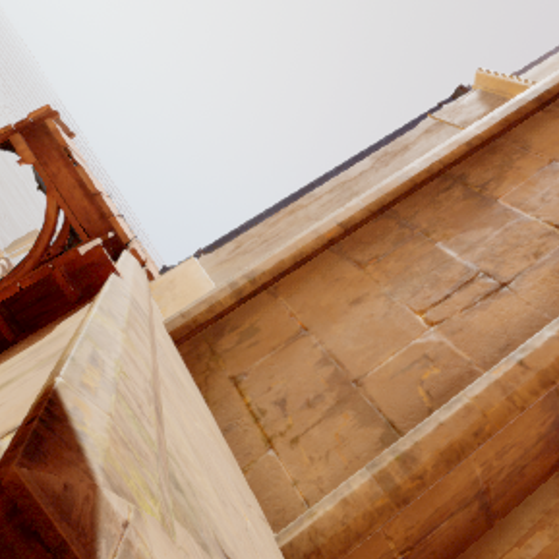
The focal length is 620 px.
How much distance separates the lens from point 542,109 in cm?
594

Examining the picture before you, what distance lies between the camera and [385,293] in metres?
4.90

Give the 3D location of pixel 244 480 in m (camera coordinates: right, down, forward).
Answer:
(-0.19, 1.23, 4.04)

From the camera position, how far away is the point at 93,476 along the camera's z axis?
109 cm

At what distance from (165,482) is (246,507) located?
5.75ft

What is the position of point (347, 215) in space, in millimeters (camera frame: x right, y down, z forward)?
(648, -613, 5674)

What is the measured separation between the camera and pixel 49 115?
654cm

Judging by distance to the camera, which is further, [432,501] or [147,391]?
[432,501]

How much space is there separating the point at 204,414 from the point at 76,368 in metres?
2.65

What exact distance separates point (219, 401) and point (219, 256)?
7.30ft

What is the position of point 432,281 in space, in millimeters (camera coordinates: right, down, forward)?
(1216, -2, 4791)

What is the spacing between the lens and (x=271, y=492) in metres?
4.01

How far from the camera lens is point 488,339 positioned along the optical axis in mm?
4167

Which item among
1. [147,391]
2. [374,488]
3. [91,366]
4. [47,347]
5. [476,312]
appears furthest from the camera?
[476,312]

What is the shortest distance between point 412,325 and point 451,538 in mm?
1403

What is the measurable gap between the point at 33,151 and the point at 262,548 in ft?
16.7

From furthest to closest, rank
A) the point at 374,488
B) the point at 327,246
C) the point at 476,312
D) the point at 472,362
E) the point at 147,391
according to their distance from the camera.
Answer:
the point at 327,246 → the point at 476,312 → the point at 472,362 → the point at 374,488 → the point at 147,391

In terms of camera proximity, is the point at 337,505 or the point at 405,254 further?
the point at 405,254

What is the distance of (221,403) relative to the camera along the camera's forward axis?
15.6 feet

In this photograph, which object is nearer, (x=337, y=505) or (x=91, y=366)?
(x=91, y=366)

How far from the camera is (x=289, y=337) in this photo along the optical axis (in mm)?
4978

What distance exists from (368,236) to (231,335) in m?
1.49

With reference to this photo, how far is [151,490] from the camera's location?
4.53ft
